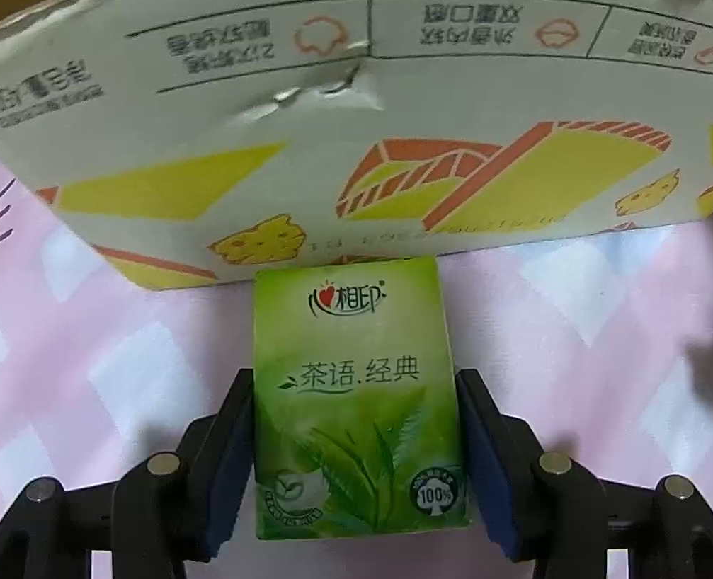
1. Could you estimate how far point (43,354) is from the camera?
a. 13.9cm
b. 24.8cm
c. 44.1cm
a
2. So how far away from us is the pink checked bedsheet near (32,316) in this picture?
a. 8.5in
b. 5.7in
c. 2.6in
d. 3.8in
b
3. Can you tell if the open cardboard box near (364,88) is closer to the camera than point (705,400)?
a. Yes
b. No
a
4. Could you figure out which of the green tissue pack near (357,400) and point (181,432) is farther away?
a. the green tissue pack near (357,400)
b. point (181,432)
b
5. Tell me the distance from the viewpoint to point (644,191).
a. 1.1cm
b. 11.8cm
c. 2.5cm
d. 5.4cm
b
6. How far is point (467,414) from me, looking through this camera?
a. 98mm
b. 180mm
a
